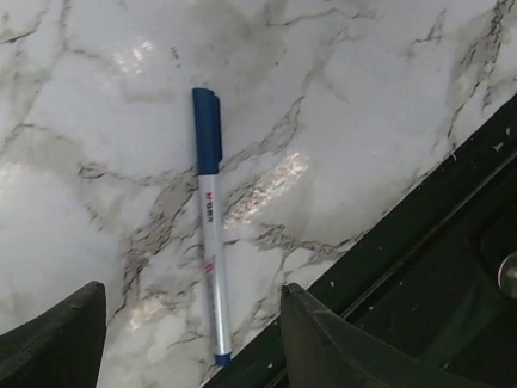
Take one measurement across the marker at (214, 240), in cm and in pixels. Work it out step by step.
Physical span ~ 14.0 cm
Endpoints: (205, 89), (223, 365)
Span in pixels = sqrt((223 - 205)**2 + (365 - 89)**2) = 277 px
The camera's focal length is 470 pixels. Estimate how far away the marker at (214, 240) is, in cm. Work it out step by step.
Distance = focal length * physical span / span in pixels = 470 * 14.0 / 277 = 23.8 cm
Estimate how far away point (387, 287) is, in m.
0.269
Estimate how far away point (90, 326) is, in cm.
12.2
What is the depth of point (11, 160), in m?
0.218
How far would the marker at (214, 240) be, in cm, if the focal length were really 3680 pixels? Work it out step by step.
Distance = focal length * physical span / span in pixels = 3680 * 14.0 / 277 = 186.0 cm
